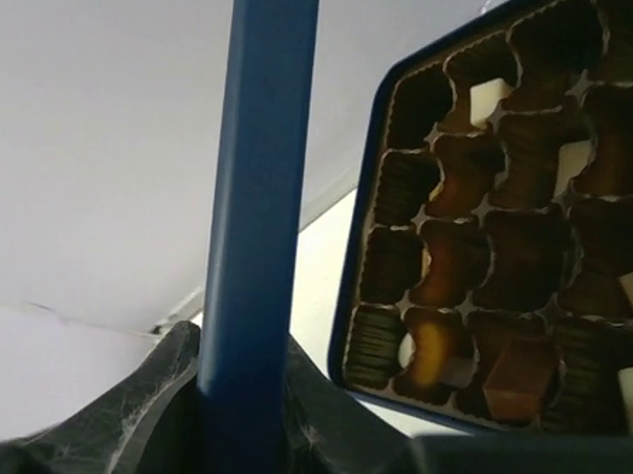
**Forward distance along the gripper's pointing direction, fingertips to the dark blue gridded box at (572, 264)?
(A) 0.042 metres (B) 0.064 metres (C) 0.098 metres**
B

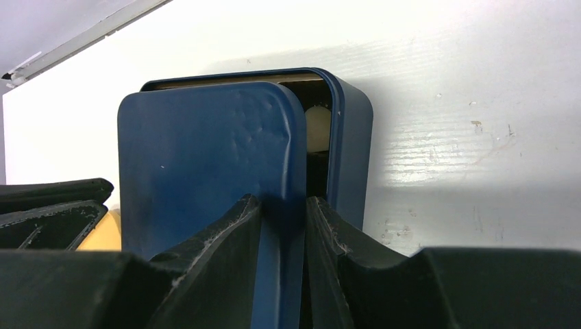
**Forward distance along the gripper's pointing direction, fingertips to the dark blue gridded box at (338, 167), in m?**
0.017 metres

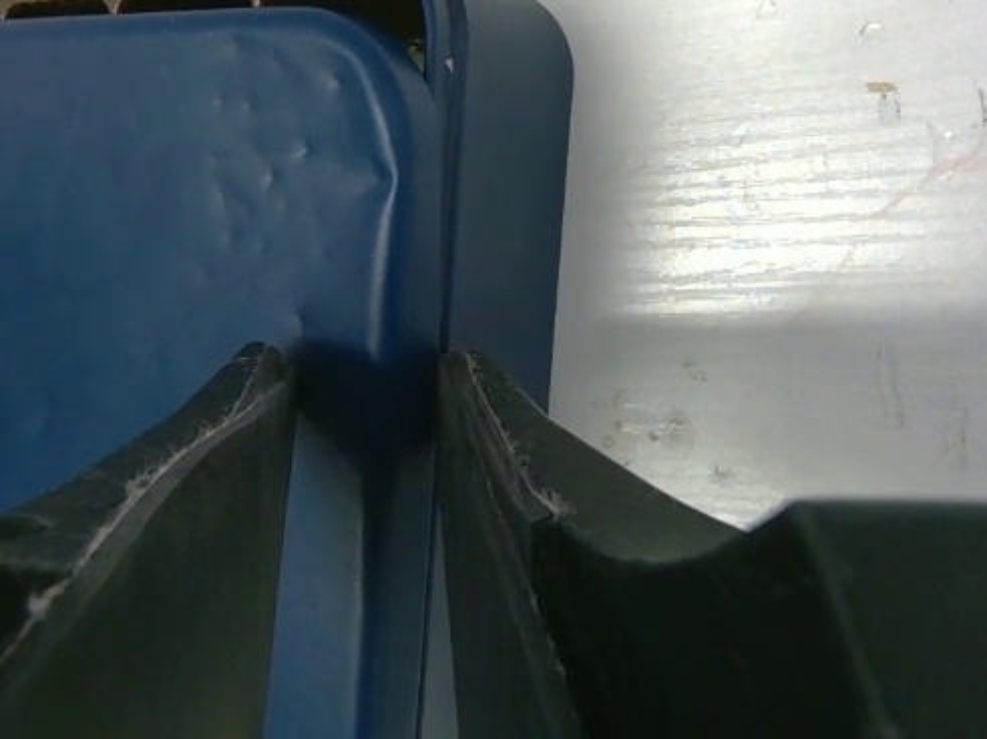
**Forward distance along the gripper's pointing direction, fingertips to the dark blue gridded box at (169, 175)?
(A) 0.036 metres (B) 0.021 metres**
A

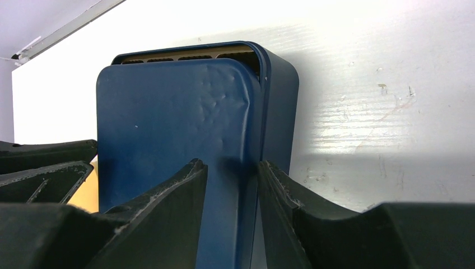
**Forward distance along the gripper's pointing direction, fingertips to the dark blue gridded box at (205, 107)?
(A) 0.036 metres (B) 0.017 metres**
A

